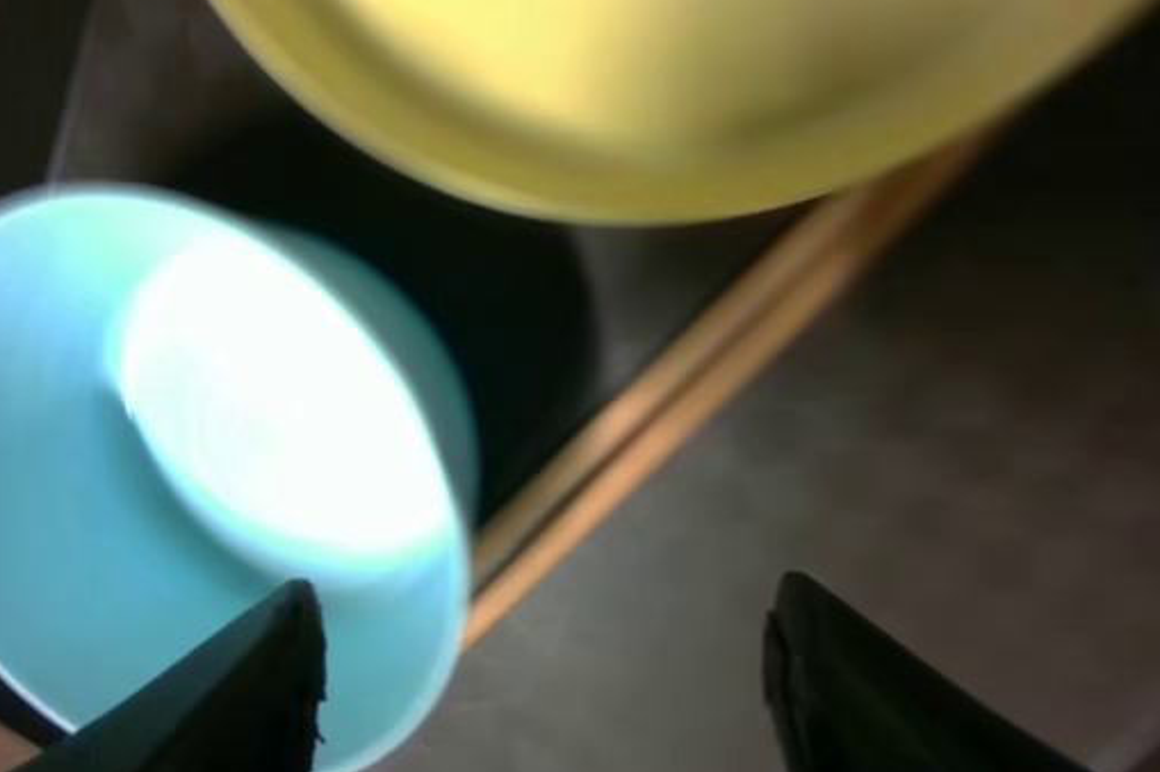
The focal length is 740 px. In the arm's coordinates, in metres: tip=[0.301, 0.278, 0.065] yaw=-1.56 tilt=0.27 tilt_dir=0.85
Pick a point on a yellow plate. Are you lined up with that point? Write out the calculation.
Yellow plate: at (614, 92)
Where the gripper would land: (600, 448)
Offset right in the picture ≈ 0.001 m
Offset up in the picture ≈ 0.074 m
Picture right, in the arm's axes = (cos(yaw), sin(yaw)) = (cos(-1.56), sin(-1.56)) = (0.011, -1.000)
Picture up, in the arm's axes = (-sin(yaw), cos(yaw)) = (1.000, 0.011)
Move = offset right × picture right + offset up × picture up = 0.001 × (0.011, -1.000) + 0.074 × (1.000, 0.011) = (0.074, 0.000) m
Goal = tip + move = (0.301, 0.278) + (0.074, 0.000) = (0.375, 0.278) m
Length of the move = √(0.074² + 0.000²) = 0.074 m
Lined up (within 0.02 m)? 0.074 ≥ 0.02, so no
